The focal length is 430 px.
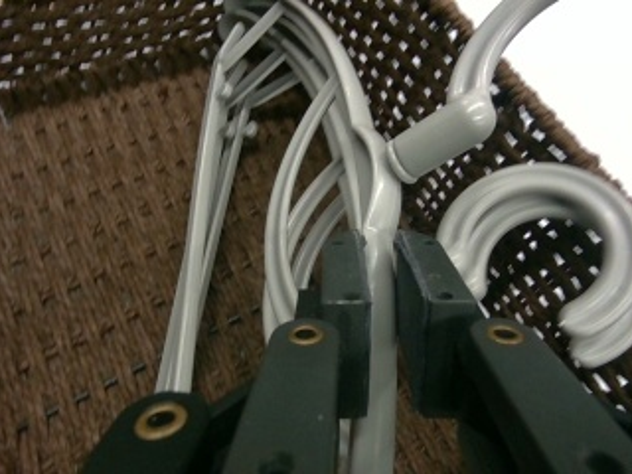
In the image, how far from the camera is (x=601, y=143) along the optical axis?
337 mm

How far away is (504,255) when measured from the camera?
0.656ft

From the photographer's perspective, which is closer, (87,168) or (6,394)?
(6,394)

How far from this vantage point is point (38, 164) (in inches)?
9.52

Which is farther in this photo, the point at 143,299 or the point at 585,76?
the point at 585,76

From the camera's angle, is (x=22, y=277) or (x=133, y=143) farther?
(x=133, y=143)

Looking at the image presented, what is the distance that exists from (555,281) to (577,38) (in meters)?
0.34

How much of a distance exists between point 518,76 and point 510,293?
0.10 metres

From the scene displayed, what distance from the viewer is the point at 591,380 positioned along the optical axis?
174 millimetres

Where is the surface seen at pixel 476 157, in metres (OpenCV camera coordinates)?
(0.075, -0.037, 0.194)

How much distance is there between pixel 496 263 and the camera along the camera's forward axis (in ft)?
0.68

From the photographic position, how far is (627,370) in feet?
0.52

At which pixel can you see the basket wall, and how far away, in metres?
[518, 109], 0.163 metres

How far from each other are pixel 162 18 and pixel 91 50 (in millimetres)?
46

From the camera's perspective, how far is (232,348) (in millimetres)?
212

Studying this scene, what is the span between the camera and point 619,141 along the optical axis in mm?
341

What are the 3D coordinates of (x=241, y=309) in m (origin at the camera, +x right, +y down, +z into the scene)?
(-0.037, 0.037, 0.222)

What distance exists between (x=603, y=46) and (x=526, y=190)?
37.3 cm
